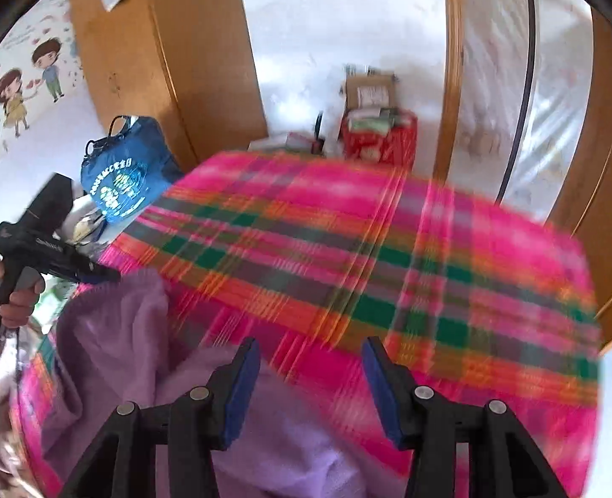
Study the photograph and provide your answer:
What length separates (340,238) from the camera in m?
0.305

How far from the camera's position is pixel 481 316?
0.683 ft

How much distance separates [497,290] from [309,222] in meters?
0.241

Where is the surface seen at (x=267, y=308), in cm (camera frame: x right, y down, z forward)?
(-3.8, 5.8, 24.8)

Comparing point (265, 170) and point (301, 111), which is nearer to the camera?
point (265, 170)

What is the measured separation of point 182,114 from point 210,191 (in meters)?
0.723

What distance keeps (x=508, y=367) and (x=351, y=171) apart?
1.162ft

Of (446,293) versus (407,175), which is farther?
(407,175)

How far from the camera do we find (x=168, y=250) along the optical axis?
33.4cm

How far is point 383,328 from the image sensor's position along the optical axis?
218mm

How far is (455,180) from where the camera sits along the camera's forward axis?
4.281 ft

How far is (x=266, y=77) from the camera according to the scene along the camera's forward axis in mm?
1161

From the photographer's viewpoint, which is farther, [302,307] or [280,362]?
[302,307]

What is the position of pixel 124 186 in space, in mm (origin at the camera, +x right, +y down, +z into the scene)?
(-534, -197, 615)

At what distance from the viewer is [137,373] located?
0.600ft

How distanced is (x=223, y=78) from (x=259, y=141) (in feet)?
1.362

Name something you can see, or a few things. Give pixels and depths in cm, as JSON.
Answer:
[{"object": "blanket", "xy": [397, 253], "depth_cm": 27.9}, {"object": "garment", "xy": [114, 341], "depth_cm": 20.9}]

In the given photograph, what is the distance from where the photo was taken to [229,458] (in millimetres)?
129
